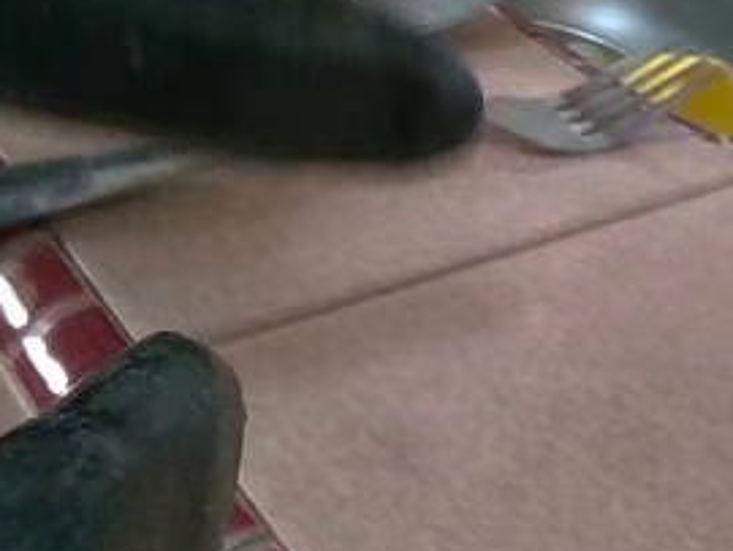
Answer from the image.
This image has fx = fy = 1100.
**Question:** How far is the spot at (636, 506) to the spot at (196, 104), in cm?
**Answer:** 8.5 centimetres

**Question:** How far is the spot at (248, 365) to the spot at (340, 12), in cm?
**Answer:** 6.0 centimetres

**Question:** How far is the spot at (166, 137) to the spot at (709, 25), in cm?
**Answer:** 53.7 centimetres

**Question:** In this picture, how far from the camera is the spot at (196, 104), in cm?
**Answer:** 14.7 centimetres

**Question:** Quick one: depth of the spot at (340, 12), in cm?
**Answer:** 14.8 centimetres

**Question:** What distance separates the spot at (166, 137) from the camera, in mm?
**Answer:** 152 millimetres

